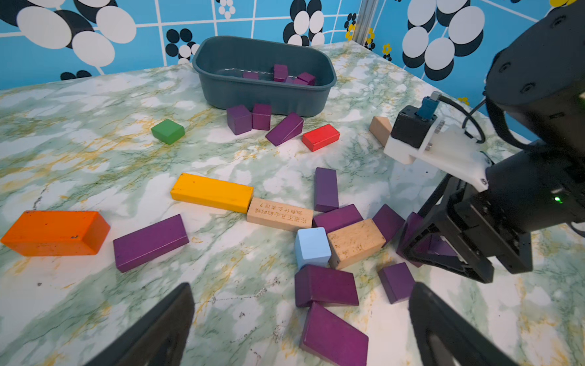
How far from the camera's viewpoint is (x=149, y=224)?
24.8 centimetres

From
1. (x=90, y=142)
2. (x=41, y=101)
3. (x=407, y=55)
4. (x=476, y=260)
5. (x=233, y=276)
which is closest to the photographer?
(x=476, y=260)

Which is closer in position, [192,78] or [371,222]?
[371,222]

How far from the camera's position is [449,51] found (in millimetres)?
582

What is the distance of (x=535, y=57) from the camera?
0.406 feet

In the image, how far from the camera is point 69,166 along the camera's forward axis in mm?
278

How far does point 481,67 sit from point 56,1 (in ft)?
2.866

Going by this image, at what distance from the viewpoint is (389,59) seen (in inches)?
28.35

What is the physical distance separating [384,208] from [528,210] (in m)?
0.129

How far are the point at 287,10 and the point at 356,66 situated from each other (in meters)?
0.228

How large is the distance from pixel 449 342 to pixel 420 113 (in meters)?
0.181

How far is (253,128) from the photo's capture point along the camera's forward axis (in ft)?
1.216

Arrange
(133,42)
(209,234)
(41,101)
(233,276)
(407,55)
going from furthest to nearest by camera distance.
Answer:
(407,55) → (133,42) → (41,101) → (209,234) → (233,276)

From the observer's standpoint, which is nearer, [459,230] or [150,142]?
[459,230]

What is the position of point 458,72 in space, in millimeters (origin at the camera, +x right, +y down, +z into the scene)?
(459, -288, 586)

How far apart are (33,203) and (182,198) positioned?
0.149 metres

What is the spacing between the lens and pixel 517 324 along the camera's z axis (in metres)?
0.235

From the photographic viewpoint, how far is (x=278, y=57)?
1.516 ft

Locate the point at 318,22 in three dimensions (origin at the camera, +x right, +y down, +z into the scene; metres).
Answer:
(0.077, -0.451, 0.634)

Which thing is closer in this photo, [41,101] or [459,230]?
[459,230]

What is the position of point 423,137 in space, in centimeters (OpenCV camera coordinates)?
(11.9, -3.9, 19.8)

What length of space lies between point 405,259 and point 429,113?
159 mm

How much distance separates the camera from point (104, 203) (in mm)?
256
